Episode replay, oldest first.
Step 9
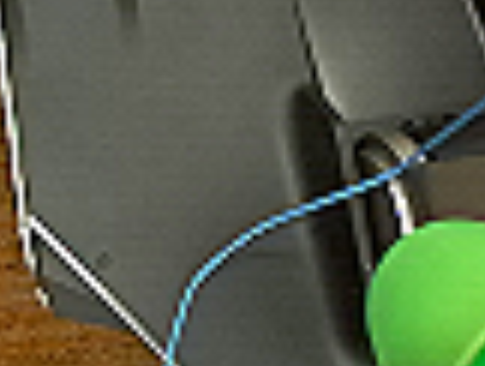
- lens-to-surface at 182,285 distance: 392 mm
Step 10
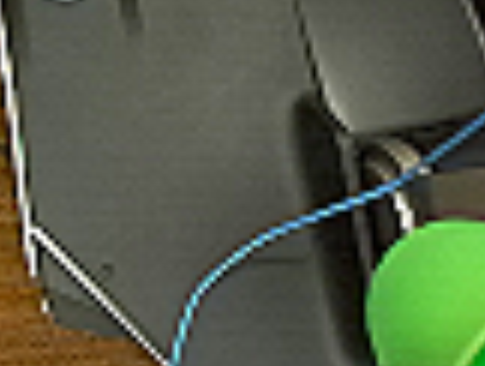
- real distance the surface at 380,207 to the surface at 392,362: 215 mm
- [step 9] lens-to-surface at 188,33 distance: 424 mm
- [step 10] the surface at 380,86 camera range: 465 mm
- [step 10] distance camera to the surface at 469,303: 119 mm
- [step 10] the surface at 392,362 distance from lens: 138 mm
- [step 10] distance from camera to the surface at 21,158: 403 mm
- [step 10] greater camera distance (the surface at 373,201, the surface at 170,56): the surface at 170,56
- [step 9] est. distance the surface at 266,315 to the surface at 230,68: 186 mm
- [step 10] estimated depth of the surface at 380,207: 345 mm
